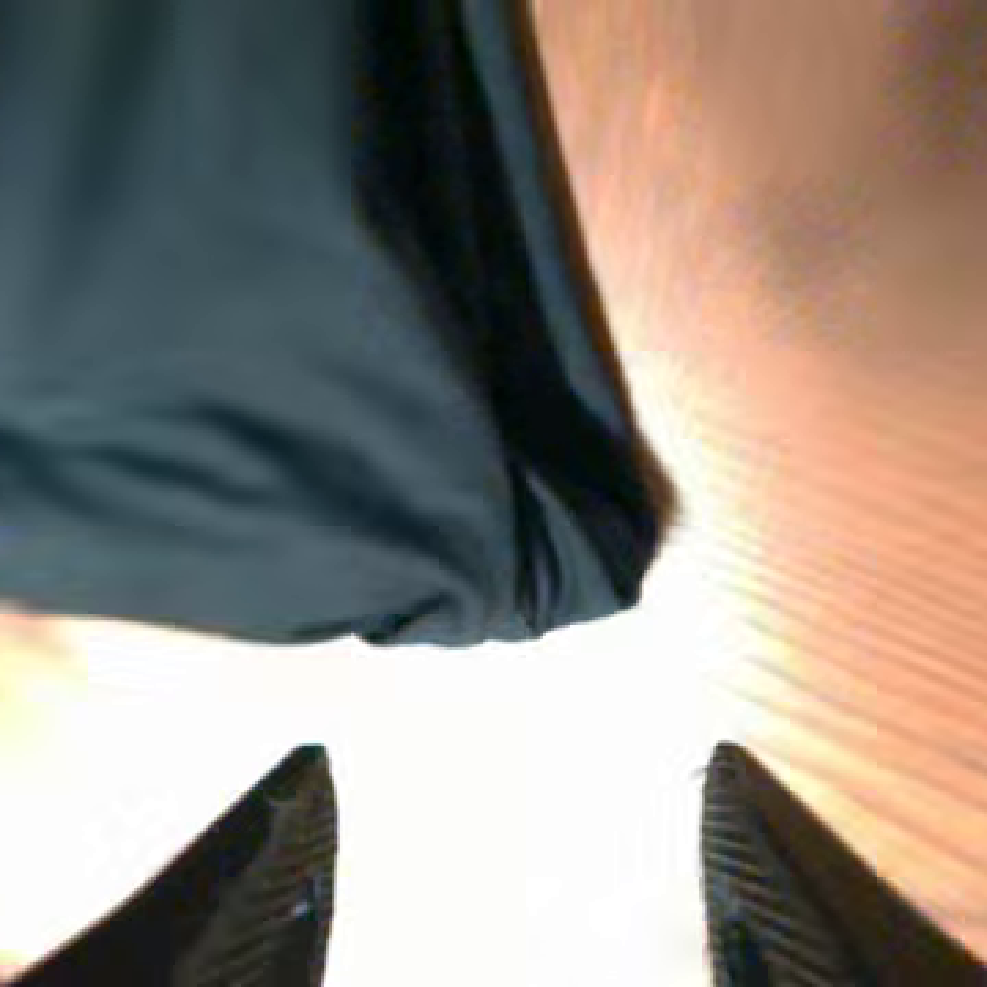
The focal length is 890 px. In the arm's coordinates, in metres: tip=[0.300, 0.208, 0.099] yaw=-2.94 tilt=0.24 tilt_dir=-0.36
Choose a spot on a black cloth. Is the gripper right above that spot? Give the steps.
Black cloth: pixel (163, 234)
Where the gripper would land: (623, 497)
Error right in the image ≈ -0.108 m
Error up in the image ≈ 0.058 m
Image right, in the arm's axes = (cos(yaw), sin(yaw)) = (cos(-2.94), sin(-2.94)) = (-0.980, -0.200)
Image up, in the arm's axes = (-sin(yaw), cos(yaw)) = (0.200, -0.980)
Move = error right * image right + error up * image up = -0.108 * (-0.980, -0.200) + 0.058 * (0.200, -0.980) = (0.117, -0.035) m
Goal = tip + move = (0.300, 0.208) + (0.117, -0.035) = (0.417, 0.173) m
Length of the move = sqrt(0.117^2 + (-0.035)^2) = 0.122 m
Lined up (within 0.02 m)? 0.122 >= 0.02, so no
